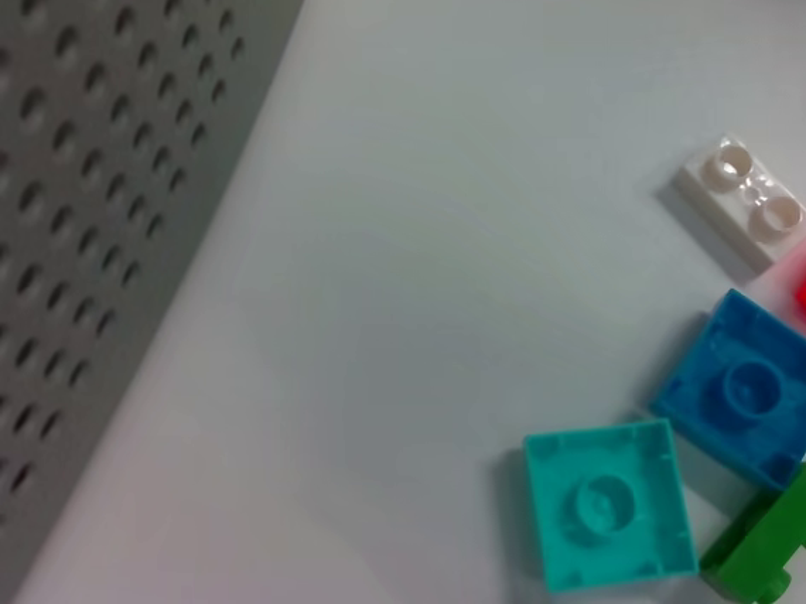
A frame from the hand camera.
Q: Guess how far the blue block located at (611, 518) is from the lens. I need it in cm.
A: In camera coordinates, the blue block located at (611, 518) has a depth of 18.2 cm.
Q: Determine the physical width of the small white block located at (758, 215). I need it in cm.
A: The small white block located at (758, 215) is approximately 1.7 cm in width.
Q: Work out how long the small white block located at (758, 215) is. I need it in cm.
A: End to end, the small white block located at (758, 215) spans about 2.9 cm.
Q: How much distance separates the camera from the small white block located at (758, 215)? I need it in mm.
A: From the lens, the small white block located at (758, 215) is about 195 mm away.
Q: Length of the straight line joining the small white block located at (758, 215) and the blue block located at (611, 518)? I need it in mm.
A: The distance from the small white block located at (758, 215) to the blue block located at (611, 518) is 75 mm.
